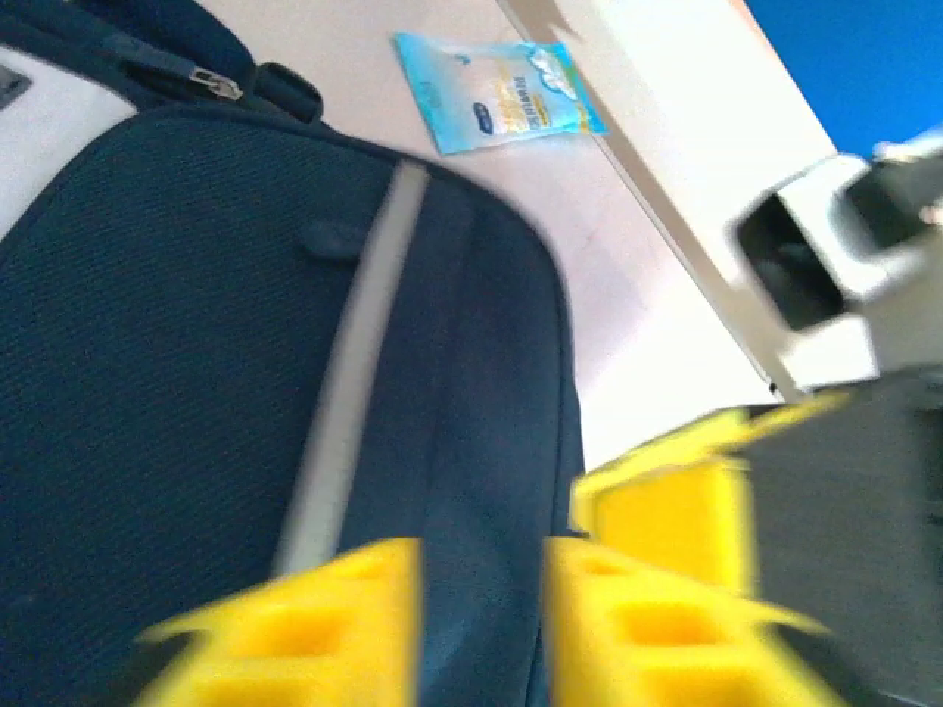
As shown by the wrist cam, the gripper reaches the tissue packet located at 501,90 in aim by moving up.
Along the tool axis, the tissue packet located at 501,90 sits beyond the tool tip by 16.3 inches.
The tissue packet located at 501,90 is positioned to the gripper's right.
